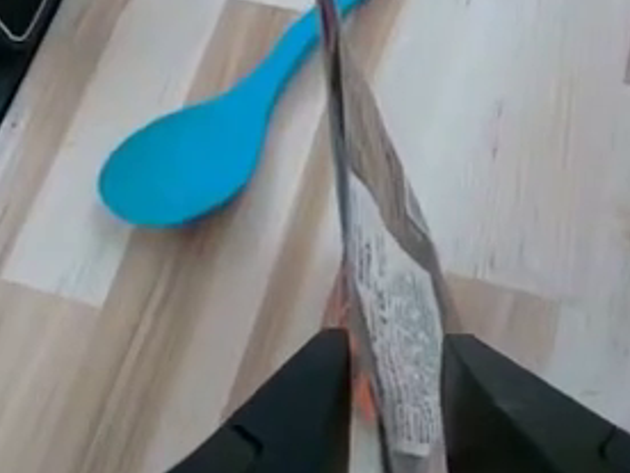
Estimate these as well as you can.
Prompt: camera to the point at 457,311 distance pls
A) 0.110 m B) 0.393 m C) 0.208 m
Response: C

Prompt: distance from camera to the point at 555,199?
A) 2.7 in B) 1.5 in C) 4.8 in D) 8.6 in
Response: D

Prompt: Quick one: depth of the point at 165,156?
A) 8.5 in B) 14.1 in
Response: A

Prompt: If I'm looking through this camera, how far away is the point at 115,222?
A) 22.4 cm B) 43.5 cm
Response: A

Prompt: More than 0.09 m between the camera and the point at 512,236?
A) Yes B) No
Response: A

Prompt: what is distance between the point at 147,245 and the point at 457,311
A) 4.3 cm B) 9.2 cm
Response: B

